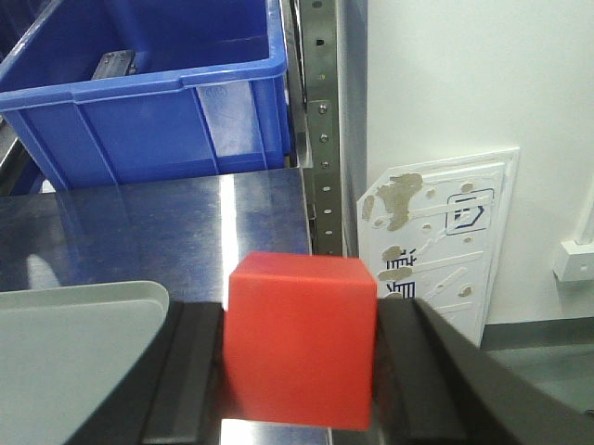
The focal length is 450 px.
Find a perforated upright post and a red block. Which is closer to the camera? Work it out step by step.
Perforated upright post: at (320, 121), depth ≈ 70.8 cm
Red block: at (302, 348), depth ≈ 9.7 cm
Depths: 9.7 < 70.8
Answer: red block
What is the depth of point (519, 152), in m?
0.884
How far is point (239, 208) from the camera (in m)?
0.523
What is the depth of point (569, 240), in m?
1.050
